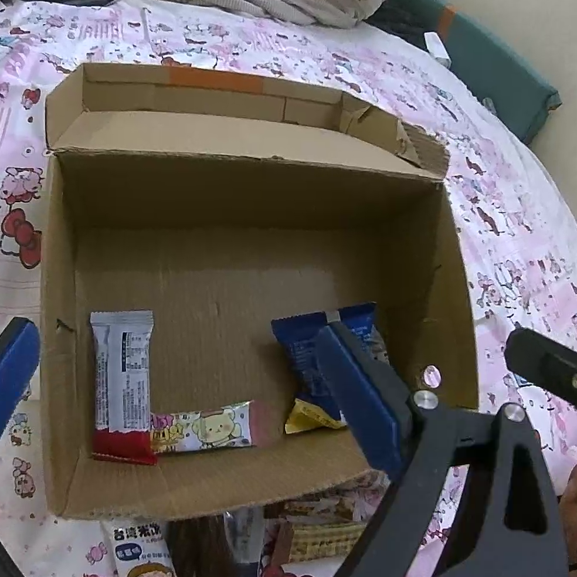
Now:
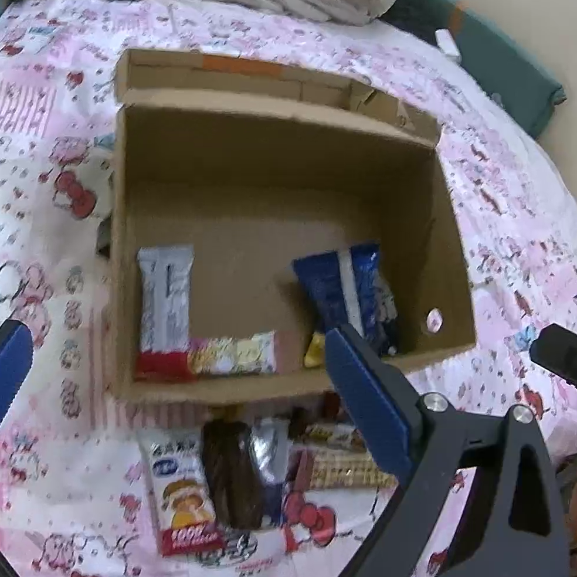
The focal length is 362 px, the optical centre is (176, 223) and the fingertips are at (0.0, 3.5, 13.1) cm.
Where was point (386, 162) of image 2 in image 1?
[384, 200]
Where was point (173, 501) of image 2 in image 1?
out of view
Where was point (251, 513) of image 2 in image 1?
out of view
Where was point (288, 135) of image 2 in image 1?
[263, 176]
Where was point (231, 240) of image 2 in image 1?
[201, 298]
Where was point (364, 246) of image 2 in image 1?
[358, 307]
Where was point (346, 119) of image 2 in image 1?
[339, 152]
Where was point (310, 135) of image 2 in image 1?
[294, 175]
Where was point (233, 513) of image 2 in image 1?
out of view
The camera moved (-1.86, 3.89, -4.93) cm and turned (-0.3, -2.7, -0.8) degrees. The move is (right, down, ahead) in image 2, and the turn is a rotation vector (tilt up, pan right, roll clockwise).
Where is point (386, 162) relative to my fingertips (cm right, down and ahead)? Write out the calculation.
Same point in image 1: (384, 200)
Lens distortion: too large to triangulate
Estimated depth: about 29.0 cm
Right of the camera: about 19.2 cm
Down from the camera: about -5.6 cm
Offset = (right, down, depth) - fingertips = (19.2, -5.6, 29.0) - (0.0, 3.5, 13.1) = (19.2, -9.1, 15.9) cm
Would the fingertips close on that exact spot? no
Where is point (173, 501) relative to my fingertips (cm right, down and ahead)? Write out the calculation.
Same point in image 1: out of view, so can't triangulate
Estimated depth: about 19.0 cm
Right of the camera: about -0.3 cm
Down from the camera: about 18.7 cm
Offset = (right, down, depth) - fingertips = (-0.3, 18.7, 19.0) - (0.0, 3.5, 13.1) = (-0.3, 15.2, 5.9) cm
Would the fingertips close on that exact spot? no
